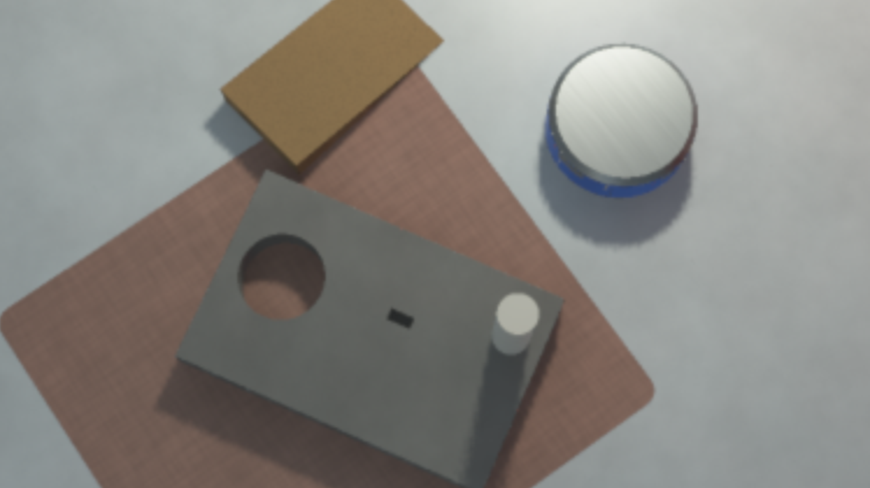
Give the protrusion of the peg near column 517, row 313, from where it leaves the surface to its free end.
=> about 6.8 cm
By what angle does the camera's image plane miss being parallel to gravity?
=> about 77°
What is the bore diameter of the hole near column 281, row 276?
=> about 4.9 cm
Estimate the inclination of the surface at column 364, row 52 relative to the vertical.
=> about 80°
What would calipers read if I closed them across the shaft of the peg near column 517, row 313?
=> about 2.1 cm
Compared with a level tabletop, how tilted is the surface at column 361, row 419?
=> about 0°
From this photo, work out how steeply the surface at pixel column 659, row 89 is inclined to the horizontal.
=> about 0°
